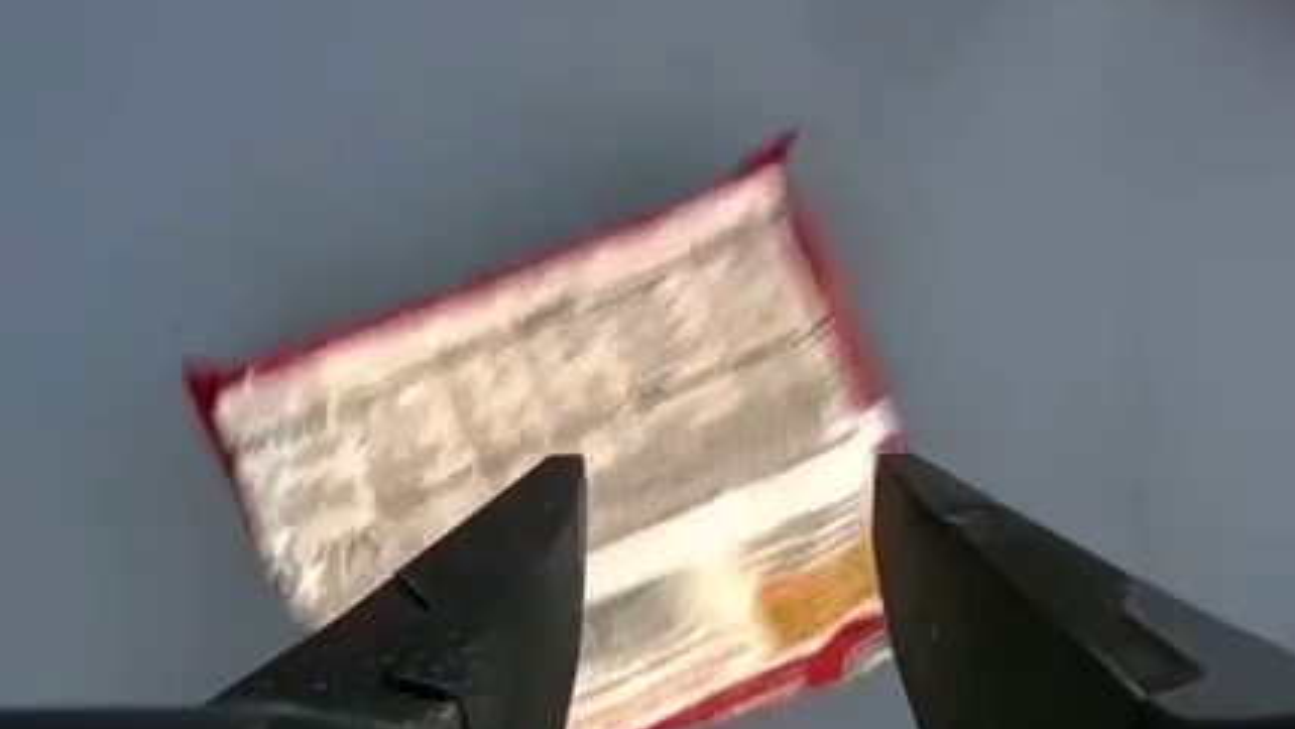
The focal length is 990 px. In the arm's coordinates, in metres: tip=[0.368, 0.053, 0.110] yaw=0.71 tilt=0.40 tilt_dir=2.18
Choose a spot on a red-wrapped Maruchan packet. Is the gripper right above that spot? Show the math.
Red-wrapped Maruchan packet: pixel (655, 349)
Going straight down, the gripper lands at: (692, 447)
Error right in the picture ≈ -0.007 m
Error up in the picture ≈ 0.019 m
Picture right, in the arm's axes = (cos(yaw), sin(yaw)) = (cos(0.71), sin(0.71)) = (0.758, 0.652)
Picture up, in the arm's axes = (-sin(yaw), cos(yaw)) = (-0.652, 0.758)
Move = error right × picture right + error up × picture up = -0.007 × (0.758, 0.652) + 0.019 × (-0.652, 0.758) = (-0.018, 0.010) m
New position = tip + move = (0.368, 0.053) + (-0.018, 0.010) = (0.350, 0.063) m
Distance to move = √((-0.018)² + 0.010²) = 0.021 m
Lined up (within 0.02 m)? 0.021 ≥ 0.02, so no
